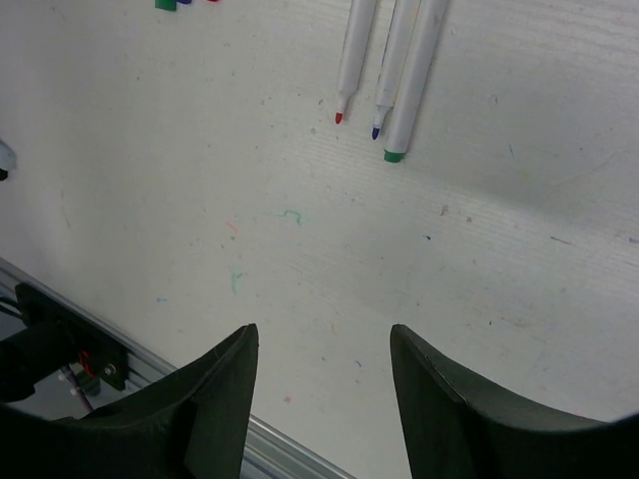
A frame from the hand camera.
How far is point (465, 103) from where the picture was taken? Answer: 0.211 meters.
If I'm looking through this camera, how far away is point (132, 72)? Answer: 0.316 meters.
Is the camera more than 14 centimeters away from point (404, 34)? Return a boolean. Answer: True
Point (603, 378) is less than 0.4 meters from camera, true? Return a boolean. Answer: True
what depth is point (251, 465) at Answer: 0.424 meters.
